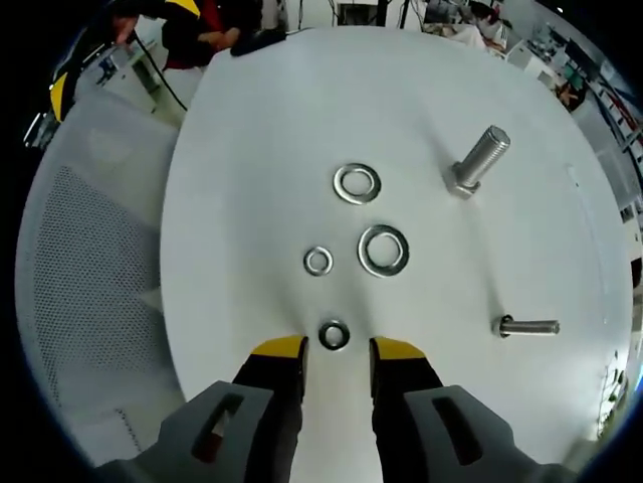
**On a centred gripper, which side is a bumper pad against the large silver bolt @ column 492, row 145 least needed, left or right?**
left

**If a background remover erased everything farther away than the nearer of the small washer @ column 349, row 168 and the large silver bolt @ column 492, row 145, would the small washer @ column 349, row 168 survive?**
no

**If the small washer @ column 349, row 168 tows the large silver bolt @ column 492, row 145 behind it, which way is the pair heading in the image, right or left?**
left

